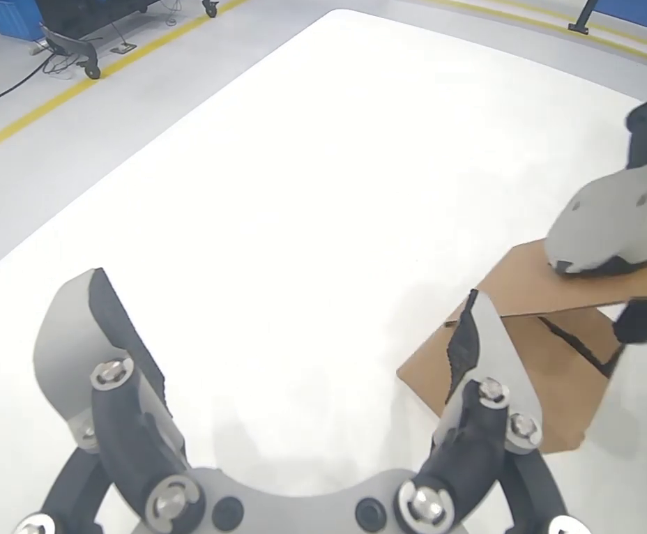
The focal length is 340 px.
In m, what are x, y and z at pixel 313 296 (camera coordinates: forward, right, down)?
(0.266, -0.008, 0.024)

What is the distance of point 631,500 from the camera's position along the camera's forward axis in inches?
7.97

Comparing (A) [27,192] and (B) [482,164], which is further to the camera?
(A) [27,192]

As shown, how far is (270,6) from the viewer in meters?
2.361

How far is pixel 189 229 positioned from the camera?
292 mm

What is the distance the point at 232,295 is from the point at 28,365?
0.148m

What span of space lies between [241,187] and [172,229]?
79 millimetres

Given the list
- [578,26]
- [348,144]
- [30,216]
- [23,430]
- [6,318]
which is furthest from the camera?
[578,26]

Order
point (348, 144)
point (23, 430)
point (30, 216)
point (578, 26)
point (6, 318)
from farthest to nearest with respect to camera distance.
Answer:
1. point (578, 26)
2. point (30, 216)
3. point (348, 144)
4. point (6, 318)
5. point (23, 430)

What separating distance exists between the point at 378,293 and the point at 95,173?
1.435 metres

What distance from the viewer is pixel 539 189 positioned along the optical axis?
0.377 metres

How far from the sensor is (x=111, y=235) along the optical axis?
0.912 ft

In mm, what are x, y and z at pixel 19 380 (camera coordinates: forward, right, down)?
(202, -205, 76)

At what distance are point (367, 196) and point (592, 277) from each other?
22.1cm

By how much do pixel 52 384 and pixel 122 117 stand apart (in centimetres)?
182.8

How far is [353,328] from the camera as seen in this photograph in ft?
0.833

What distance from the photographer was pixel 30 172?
49.64 inches

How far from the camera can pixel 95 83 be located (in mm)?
1682

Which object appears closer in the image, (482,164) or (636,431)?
(636,431)

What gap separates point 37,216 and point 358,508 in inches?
59.77

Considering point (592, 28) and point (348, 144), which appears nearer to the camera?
point (348, 144)

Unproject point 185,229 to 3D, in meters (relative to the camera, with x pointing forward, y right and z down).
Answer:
(0.291, -0.122, -0.034)

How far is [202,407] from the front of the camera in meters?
0.208
